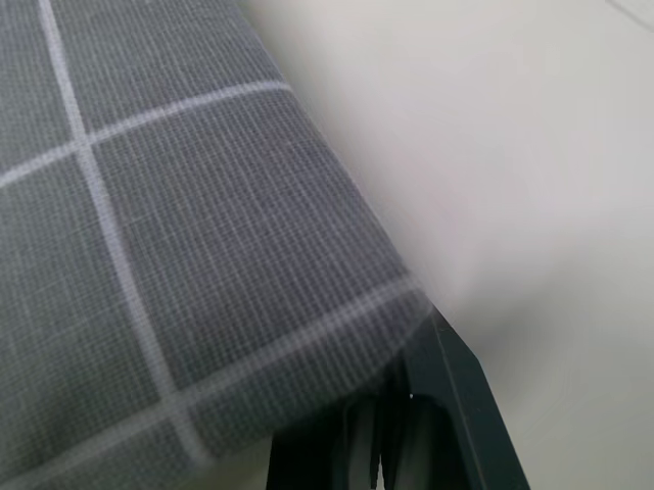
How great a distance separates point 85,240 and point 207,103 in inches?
1.26

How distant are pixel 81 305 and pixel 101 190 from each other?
0.063ft

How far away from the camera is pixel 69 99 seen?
74 millimetres

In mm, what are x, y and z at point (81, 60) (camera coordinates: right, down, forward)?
(-47, -36, 77)

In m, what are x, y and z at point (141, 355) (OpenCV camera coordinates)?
(-0.027, 0.017, 0.061)

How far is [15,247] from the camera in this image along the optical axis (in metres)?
0.066

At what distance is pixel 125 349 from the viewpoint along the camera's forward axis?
0.061m

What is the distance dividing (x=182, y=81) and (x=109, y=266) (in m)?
0.037

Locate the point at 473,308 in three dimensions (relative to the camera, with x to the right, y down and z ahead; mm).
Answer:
(38, 16, 101)

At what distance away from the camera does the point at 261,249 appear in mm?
64

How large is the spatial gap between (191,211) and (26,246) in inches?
1.10

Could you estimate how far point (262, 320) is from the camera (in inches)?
2.38

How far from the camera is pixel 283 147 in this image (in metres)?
0.074

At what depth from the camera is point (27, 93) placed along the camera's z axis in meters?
0.076

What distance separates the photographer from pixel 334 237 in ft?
0.210

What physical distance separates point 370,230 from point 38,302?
5.4cm

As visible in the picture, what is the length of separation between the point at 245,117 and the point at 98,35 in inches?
1.41

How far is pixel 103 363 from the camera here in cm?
6.0
